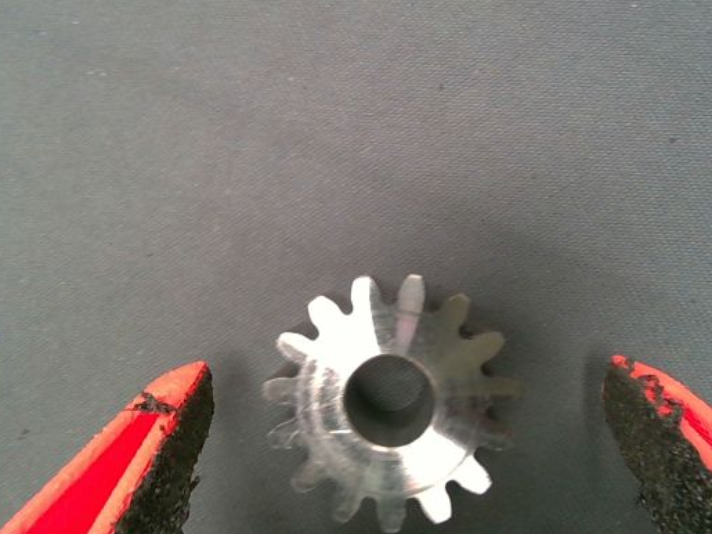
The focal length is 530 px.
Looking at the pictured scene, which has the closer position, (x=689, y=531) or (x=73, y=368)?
(x=689, y=531)

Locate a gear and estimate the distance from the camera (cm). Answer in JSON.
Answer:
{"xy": [393, 412], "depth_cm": 10.5}

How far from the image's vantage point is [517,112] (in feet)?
0.36

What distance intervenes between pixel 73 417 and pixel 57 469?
11mm

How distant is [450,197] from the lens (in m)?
0.11

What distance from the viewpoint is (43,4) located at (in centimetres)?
11.5

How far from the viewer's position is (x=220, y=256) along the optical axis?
0.368ft

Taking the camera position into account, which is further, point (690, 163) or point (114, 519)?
point (690, 163)

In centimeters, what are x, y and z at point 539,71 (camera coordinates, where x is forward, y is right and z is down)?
(11.0, 3.9, -4.2)

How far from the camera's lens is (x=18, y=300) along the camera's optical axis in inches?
4.49

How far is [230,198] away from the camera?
11.2 cm

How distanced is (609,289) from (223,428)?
84 millimetres

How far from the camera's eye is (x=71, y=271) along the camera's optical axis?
114 millimetres

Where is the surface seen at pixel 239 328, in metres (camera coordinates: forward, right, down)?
(0.111, -0.024, 0.013)

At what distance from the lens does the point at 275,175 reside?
112 mm

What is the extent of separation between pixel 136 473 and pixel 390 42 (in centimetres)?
9.3

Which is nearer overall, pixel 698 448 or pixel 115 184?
pixel 698 448

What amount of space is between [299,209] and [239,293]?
2.1 centimetres
